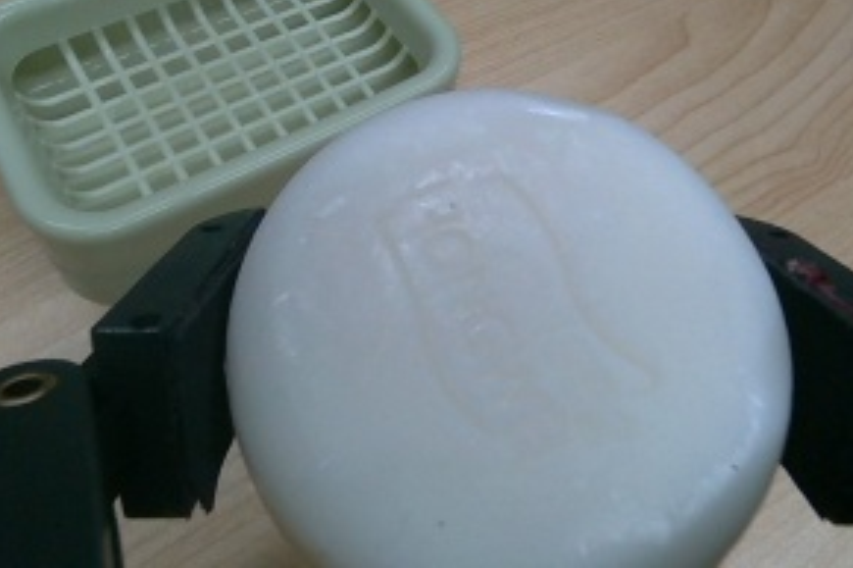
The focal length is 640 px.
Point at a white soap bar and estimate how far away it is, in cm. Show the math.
Position in the image: (510, 354)
Opposite edges: (230, 329), (783, 329)
Size in the image = 783 - 230 = 553 px
Physical size ≈ 6.1 cm
Distance from the camera = focal length * physical size / size in the image = 640 * 6.1 / 553 = 7.1 cm
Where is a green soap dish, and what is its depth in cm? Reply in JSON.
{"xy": [163, 75], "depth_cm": 18.4}
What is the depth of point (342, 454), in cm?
6.3
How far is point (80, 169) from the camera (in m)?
0.165
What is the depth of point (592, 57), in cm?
23.2
